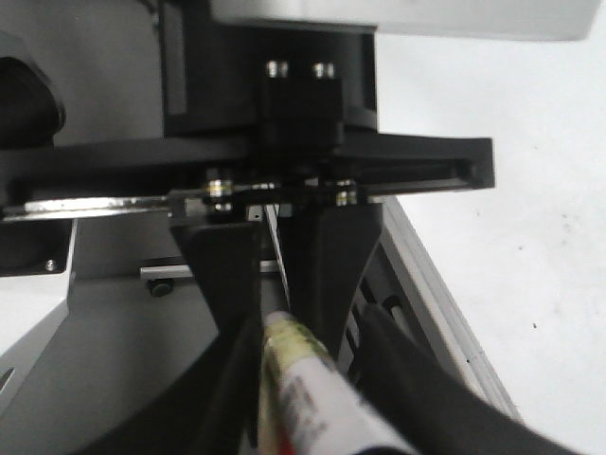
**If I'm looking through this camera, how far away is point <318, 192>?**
12.7cm.

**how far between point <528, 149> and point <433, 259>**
10.7cm.

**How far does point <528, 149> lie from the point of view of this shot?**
33.9cm.

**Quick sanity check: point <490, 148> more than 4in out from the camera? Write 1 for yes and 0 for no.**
1

